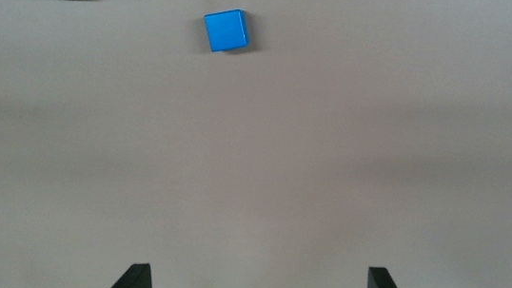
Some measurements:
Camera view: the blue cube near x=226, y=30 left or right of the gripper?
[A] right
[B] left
[B]
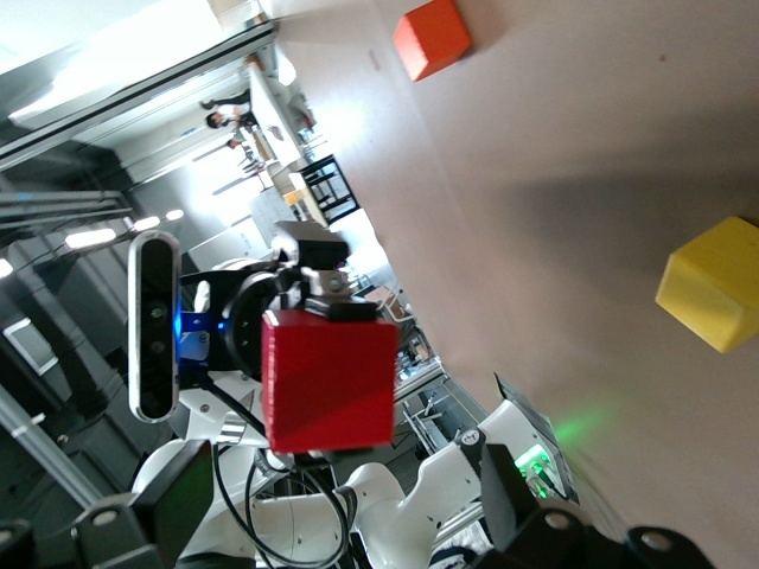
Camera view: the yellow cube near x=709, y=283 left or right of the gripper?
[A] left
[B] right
[B]
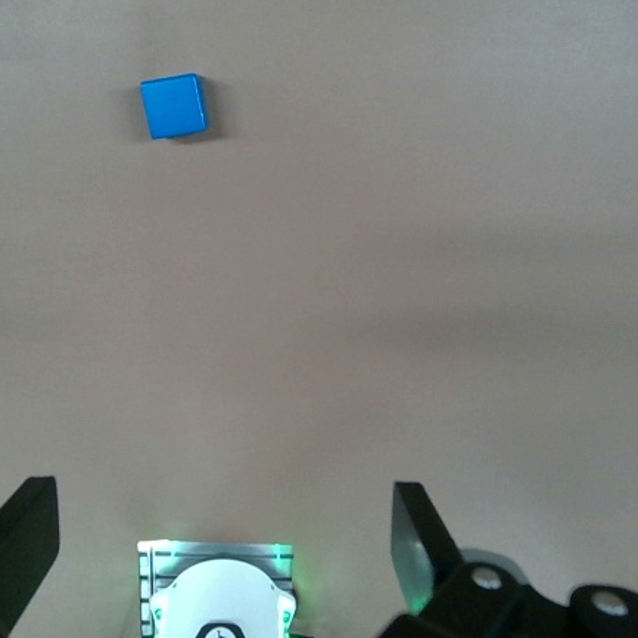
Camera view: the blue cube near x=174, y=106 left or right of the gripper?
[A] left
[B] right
[A]
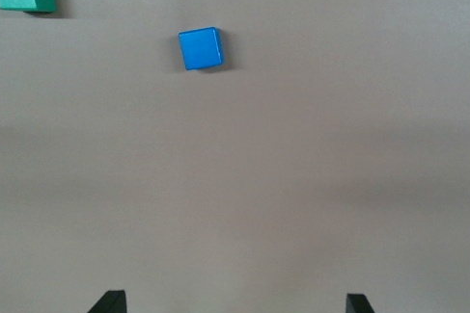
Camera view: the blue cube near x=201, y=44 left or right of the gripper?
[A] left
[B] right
[A]
